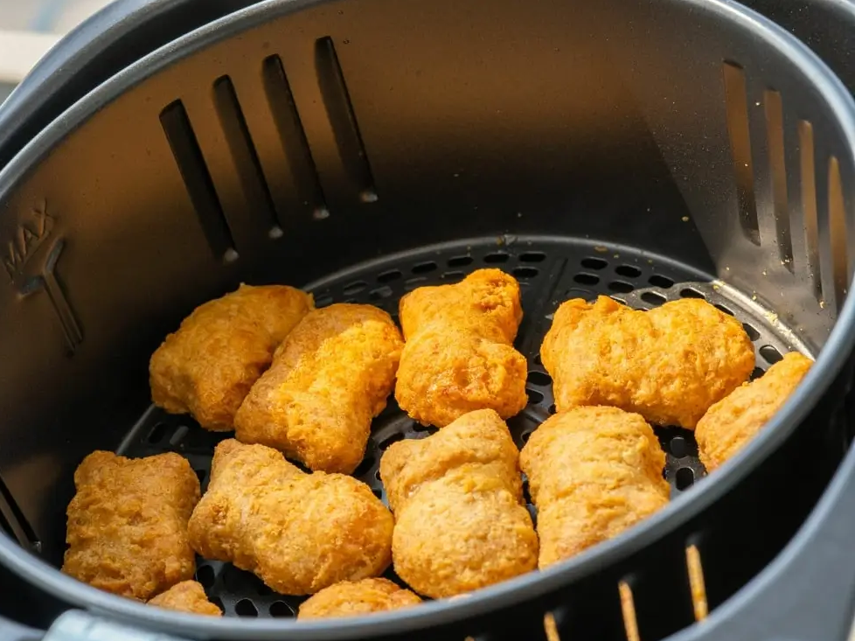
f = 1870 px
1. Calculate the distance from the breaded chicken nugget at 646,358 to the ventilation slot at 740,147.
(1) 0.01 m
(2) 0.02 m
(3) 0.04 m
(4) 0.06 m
4
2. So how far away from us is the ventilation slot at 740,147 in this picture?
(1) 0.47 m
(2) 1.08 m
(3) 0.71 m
1
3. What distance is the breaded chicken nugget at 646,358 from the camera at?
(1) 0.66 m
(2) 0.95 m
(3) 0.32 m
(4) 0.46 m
4
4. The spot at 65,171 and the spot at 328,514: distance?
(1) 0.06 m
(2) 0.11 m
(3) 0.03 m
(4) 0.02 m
2
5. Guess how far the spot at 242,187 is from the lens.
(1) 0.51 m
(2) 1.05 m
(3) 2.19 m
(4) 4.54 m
1
